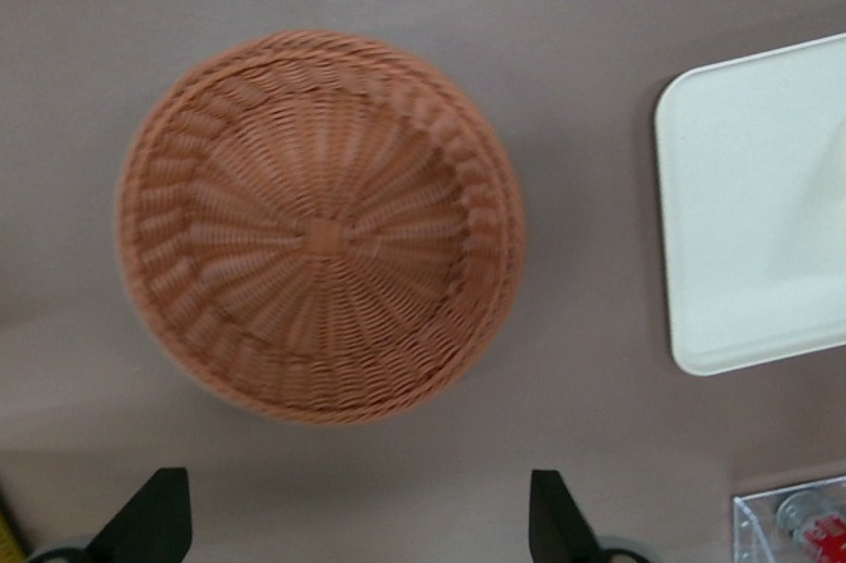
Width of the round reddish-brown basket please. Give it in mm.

Maybe 288 millimetres.

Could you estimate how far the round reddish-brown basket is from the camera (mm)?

Estimated at 454 millimetres.

